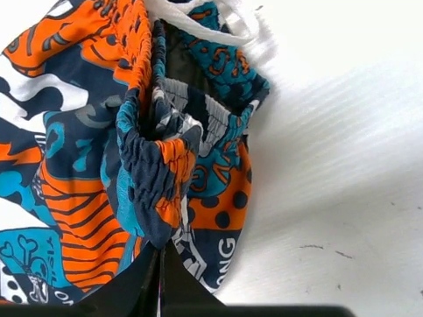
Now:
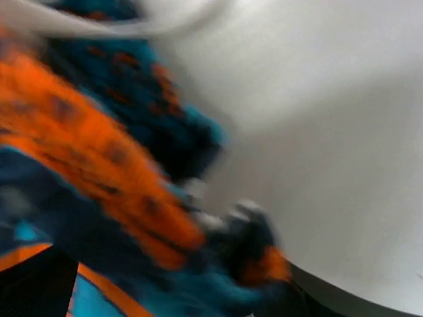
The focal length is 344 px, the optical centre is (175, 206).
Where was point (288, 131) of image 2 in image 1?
[298, 99]
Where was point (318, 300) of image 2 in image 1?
on the gripper
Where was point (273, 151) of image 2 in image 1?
[290, 111]
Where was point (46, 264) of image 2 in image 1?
on the gripper
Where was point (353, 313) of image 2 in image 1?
on the gripper
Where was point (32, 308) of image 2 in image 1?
on the gripper
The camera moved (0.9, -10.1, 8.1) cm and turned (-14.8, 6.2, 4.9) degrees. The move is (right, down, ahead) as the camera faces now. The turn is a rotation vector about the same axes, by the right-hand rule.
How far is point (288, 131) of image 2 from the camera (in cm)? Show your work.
Match in image 1: (298, 99)
Lens distortion: small
Corrected for the turn = (298, 99) rotated by (14.8, -6.2, -4.9) degrees = (256, -14)
Disparity in y = -14 - 131 = -145 px
Pixels from centre = -14 - 206 = -220 px
Depth = (focal length × move down - pixels from centre × move ahead) / disparity = (344 × (-10.1) - (-220) × 8.1) / (-145) = (-3474.4 - (-1782)) / (-145) = -1692.4 / (-145) = 11.7 cm
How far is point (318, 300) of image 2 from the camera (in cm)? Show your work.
Match in image 1: it moves with the camera, so can't triangulate
Estimated depth ≈ 8.2 cm
